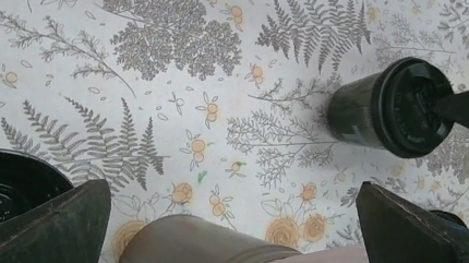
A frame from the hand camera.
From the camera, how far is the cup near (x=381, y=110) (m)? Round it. 0.36 m
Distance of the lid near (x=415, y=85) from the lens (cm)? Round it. 37 cm
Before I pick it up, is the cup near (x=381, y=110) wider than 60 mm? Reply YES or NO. YES
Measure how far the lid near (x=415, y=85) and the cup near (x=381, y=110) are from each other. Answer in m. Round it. 0.04 m
